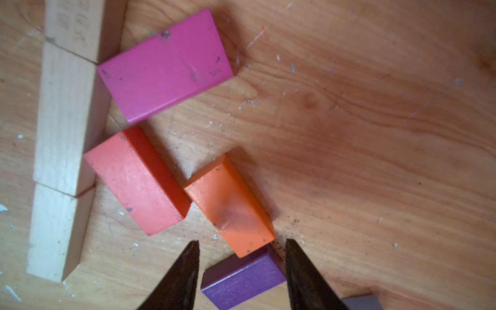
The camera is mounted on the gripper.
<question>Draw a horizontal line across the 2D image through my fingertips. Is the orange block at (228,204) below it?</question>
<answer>No.</answer>
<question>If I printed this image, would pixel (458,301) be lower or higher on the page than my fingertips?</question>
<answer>In the image, pixel (458,301) appears lower than the fingertips.</answer>
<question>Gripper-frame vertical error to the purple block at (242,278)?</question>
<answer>It's 4.7 centimeters down.</answer>
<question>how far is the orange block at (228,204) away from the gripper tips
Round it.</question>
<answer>Approximately 1 inch.</answer>
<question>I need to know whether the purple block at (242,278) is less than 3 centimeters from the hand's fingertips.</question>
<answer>no</answer>
